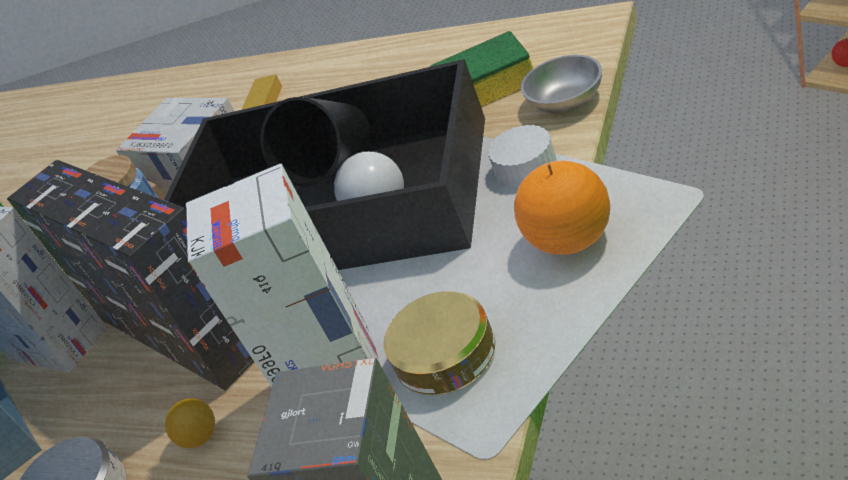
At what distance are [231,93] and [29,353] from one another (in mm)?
455

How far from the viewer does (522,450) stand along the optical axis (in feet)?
2.224

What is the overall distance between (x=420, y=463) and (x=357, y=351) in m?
0.171

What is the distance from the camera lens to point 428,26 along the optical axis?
3.094 m

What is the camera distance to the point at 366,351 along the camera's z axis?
0.733 meters

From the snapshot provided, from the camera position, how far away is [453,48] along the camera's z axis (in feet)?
3.716

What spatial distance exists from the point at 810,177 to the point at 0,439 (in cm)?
172.4

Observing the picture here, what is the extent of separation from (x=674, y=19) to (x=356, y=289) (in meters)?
2.054

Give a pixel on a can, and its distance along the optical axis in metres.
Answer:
(439, 343), 0.728 metres

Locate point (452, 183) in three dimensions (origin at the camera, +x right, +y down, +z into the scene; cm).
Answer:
(2.5, -4.9, 82.8)

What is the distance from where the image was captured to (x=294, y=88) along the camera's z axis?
1188mm

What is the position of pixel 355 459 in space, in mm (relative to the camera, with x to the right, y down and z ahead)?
(-34, 109, 474)

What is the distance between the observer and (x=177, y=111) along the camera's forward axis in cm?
111.8

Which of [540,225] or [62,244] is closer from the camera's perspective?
[540,225]

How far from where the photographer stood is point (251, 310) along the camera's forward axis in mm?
674

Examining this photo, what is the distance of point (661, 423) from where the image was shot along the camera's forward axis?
1695 millimetres

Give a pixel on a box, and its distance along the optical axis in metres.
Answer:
(132, 266), 0.730 metres

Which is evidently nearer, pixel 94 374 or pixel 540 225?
pixel 540 225

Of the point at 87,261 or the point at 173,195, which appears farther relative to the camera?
the point at 173,195
